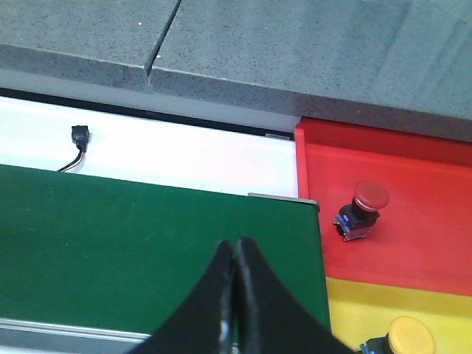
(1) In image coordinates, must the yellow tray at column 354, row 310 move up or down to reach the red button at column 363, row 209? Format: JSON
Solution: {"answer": "up"}
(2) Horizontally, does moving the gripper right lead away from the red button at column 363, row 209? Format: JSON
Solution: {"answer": false}
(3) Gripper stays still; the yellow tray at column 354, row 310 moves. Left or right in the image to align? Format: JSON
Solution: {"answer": "left"}
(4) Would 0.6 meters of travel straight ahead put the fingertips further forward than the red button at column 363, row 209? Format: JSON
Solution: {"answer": true}
